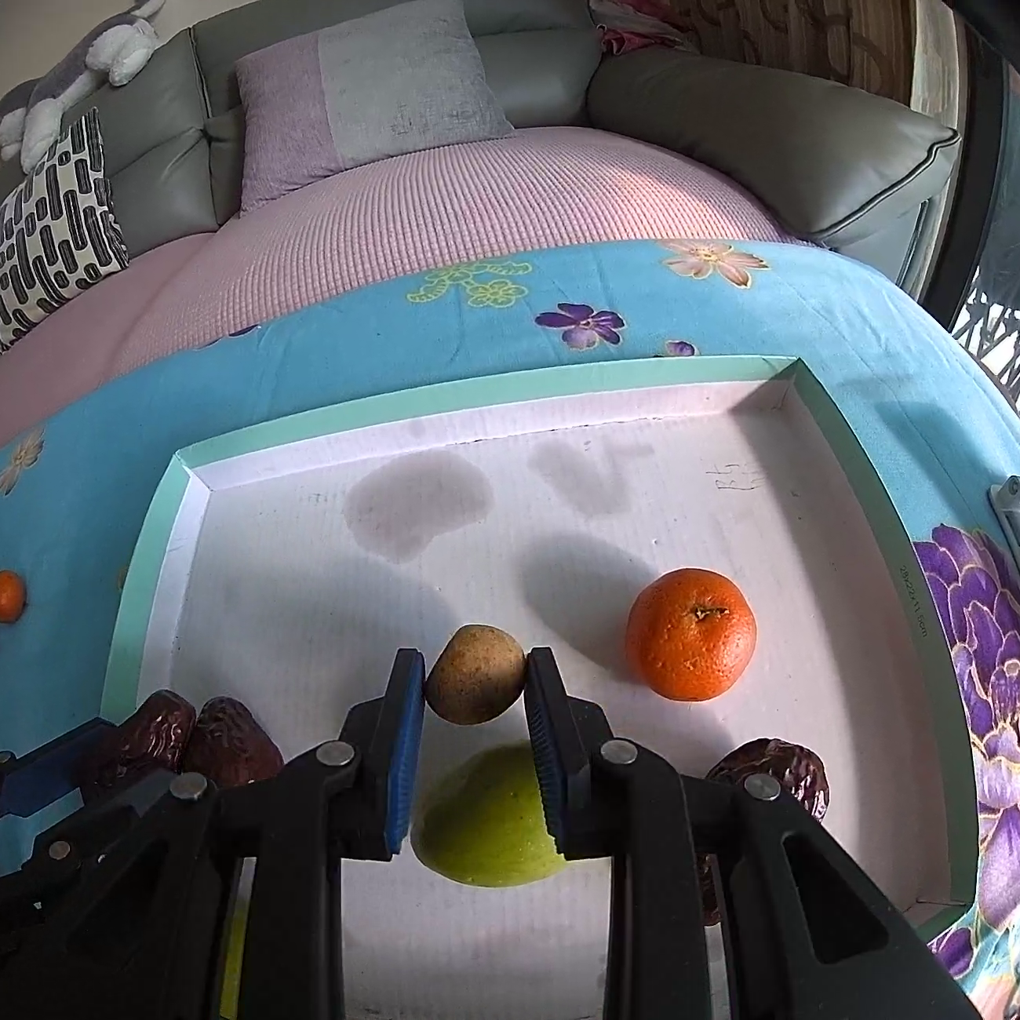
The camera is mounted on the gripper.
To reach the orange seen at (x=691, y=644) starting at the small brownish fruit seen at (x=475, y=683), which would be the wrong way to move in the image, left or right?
left
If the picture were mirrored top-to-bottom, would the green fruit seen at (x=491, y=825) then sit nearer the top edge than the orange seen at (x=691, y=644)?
yes
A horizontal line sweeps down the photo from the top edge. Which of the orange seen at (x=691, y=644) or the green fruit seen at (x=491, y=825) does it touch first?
the orange
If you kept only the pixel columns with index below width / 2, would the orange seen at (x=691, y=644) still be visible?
no
